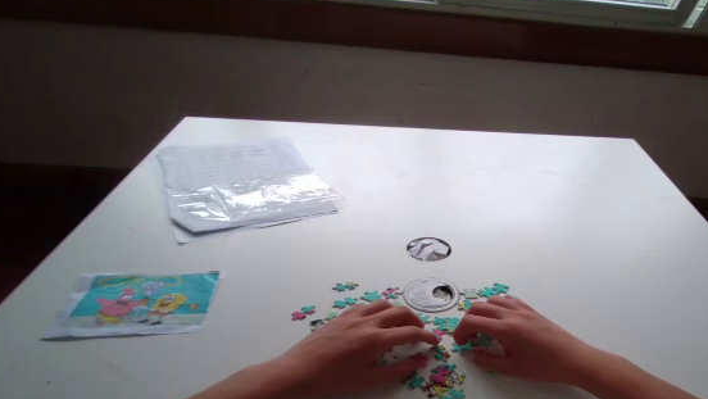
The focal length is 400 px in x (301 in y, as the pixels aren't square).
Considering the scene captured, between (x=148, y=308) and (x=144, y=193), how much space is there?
283 mm

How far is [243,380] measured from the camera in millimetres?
312

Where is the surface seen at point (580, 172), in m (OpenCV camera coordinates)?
(0.416, -0.071, 0.714)

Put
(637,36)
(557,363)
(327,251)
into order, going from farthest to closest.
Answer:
1. (637,36)
2. (327,251)
3. (557,363)

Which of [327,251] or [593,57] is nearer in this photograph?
[327,251]

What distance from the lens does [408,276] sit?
48.6 cm

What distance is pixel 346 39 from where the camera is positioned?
4.734 feet

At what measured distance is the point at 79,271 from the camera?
1.797 feet

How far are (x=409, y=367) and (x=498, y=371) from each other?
8.6 centimetres

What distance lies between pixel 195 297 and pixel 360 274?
7.44 inches

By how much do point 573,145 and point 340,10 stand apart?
910mm

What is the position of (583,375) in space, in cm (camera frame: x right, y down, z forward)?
(19.2, 19.2, 27.2)

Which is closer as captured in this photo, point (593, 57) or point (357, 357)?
point (357, 357)

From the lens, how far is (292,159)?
2.558 ft

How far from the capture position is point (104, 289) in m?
0.517

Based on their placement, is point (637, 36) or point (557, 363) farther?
point (637, 36)

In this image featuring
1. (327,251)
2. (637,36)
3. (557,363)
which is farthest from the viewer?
(637,36)

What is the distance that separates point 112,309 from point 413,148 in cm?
59.1

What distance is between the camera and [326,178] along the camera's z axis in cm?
72.2

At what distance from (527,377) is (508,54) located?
1387 mm

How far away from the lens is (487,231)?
557mm

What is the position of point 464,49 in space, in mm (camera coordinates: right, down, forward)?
(361, -587, 1402)

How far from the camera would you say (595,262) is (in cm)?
48.1
